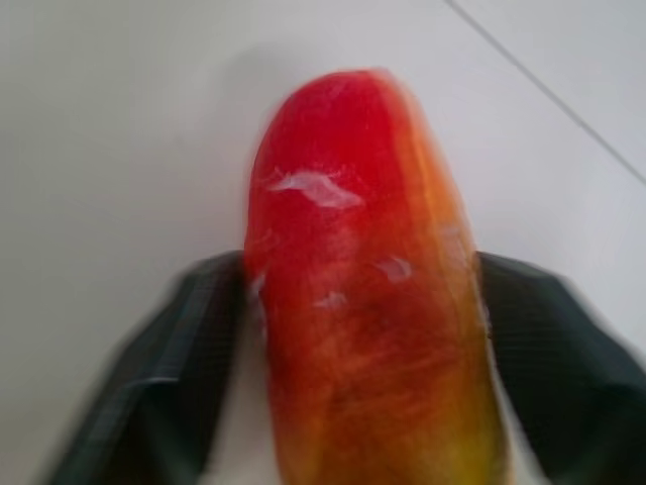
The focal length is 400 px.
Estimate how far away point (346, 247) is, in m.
0.073
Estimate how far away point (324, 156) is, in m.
0.078
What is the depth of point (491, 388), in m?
0.075
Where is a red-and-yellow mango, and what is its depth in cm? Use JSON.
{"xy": [363, 304], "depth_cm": 7.0}
